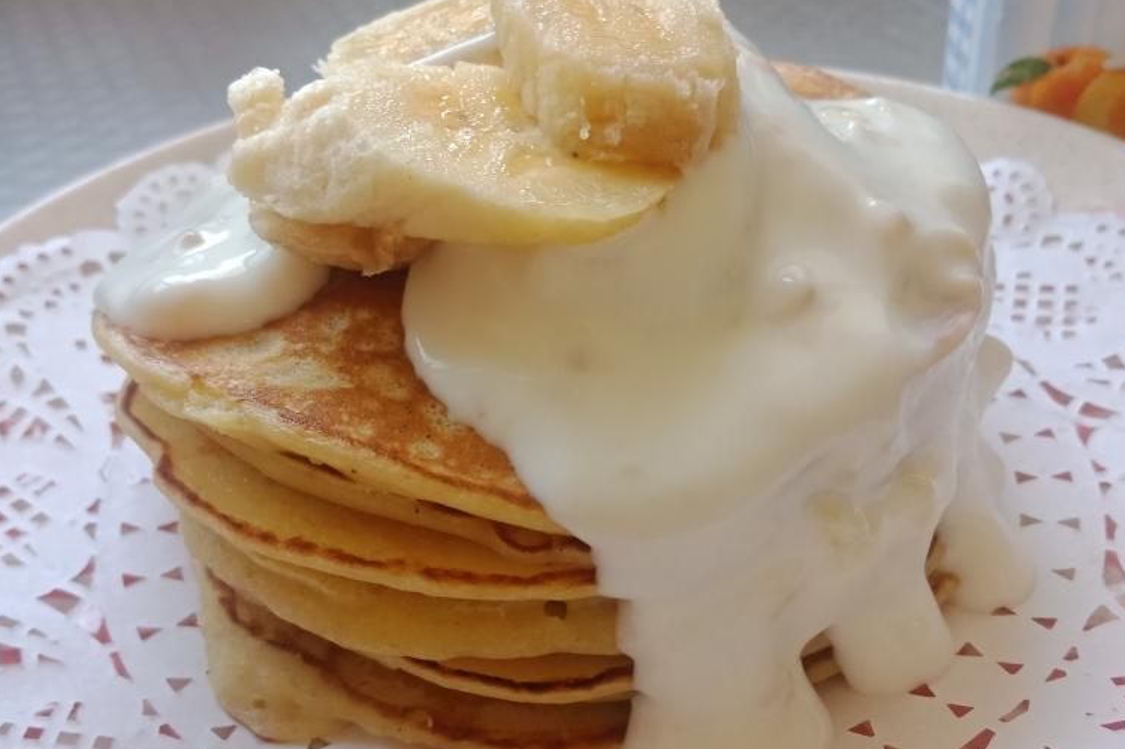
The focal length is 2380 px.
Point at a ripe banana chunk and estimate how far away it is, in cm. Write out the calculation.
Position in the image: (424, 159)
Edge pixels: (238, 127), (661, 196)
Span in the image = √((661 − 238)² + (196 − 127)²) = 429 px
Actual span ≈ 4.6 cm
Distance from the camera = focal length × actual span / span in the image = 2380 × 4.6 / 429 = 25.5 cm
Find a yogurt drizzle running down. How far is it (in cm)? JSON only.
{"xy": [750, 420], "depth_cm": 25.2}
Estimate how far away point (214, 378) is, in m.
0.26
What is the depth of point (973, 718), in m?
0.27
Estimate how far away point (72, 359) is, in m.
0.32
